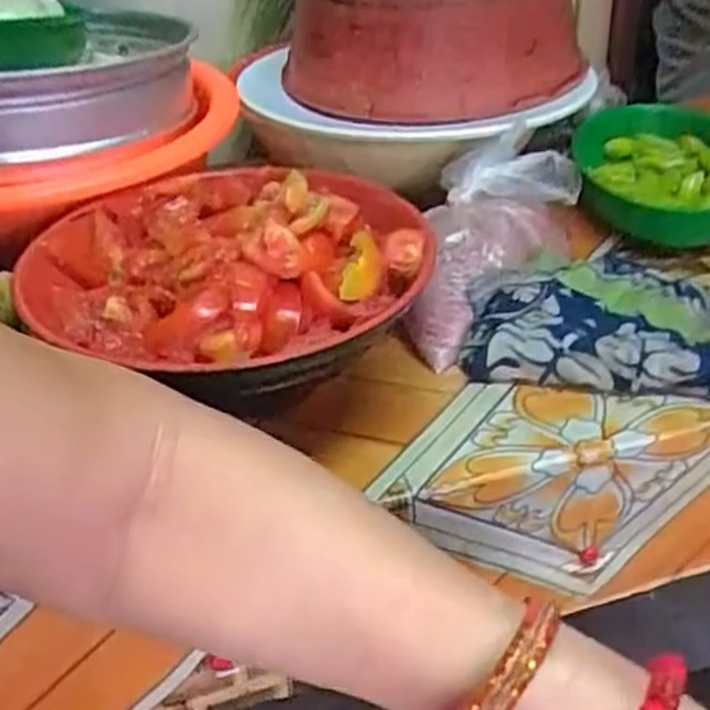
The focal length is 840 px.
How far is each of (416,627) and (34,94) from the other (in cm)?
33.2

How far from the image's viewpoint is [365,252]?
0.37 metres

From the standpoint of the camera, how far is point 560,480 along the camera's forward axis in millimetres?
389

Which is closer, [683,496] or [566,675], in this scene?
[566,675]

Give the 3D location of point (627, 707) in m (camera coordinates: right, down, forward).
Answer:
(0.084, 0.108, 0.256)

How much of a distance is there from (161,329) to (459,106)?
0.27 meters

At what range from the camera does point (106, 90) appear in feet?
1.48

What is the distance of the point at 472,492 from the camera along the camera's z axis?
1.232 feet

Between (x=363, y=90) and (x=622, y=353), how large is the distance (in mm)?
234

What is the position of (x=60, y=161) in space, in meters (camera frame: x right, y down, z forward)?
(-0.156, -0.103, 0.447)

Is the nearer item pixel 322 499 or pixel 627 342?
pixel 322 499

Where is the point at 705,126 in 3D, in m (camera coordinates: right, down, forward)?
(0.288, -0.188, 0.676)

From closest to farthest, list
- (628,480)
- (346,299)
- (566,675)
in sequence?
(566,675), (346,299), (628,480)

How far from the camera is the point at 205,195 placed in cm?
45.9

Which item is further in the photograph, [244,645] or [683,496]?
[683,496]

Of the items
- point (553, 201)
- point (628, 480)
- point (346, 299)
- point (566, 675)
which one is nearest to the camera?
point (566, 675)

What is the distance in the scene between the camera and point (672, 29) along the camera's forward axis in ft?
4.36

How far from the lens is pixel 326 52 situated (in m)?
0.58

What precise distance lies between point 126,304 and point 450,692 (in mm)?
234

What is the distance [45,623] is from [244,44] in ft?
2.01

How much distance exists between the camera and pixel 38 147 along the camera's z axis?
1.441ft

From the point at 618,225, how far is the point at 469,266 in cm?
15.8

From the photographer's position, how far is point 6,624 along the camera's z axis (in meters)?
0.33
